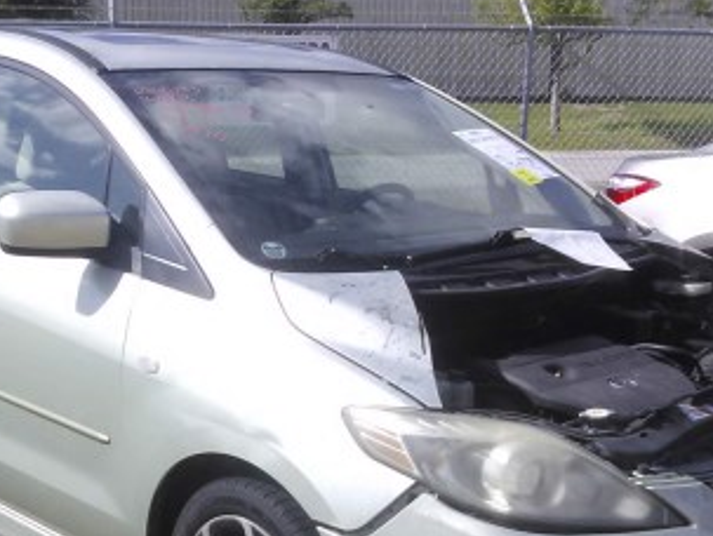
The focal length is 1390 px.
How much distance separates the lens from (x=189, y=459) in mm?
3400

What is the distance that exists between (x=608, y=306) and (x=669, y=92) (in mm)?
20926

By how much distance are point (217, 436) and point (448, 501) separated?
0.66 meters

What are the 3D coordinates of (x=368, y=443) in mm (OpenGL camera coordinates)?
(26, -381, -3005)

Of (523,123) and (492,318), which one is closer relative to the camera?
(492,318)

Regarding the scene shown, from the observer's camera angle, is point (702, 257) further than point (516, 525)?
Yes

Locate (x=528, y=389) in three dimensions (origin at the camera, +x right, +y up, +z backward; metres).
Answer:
(0.40, -0.29, -3.30)

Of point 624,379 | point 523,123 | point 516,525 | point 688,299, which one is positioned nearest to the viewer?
point 516,525

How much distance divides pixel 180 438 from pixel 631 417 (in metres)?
1.08

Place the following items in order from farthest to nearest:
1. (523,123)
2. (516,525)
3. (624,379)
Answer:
(523,123) > (624,379) > (516,525)

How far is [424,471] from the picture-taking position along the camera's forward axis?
292 cm

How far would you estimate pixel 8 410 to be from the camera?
3.99m

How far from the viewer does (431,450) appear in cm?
296

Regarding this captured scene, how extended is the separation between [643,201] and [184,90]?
3.91 metres

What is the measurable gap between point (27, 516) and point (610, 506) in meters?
1.91

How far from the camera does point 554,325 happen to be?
12.4ft

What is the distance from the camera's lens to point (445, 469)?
2930mm

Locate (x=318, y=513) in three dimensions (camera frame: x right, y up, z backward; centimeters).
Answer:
(-8, -54, -304)

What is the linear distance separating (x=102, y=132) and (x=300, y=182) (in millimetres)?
582

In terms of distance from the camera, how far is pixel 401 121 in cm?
458

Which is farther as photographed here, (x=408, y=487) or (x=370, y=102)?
(x=370, y=102)

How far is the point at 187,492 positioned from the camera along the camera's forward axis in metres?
3.49

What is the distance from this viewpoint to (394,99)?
468 cm
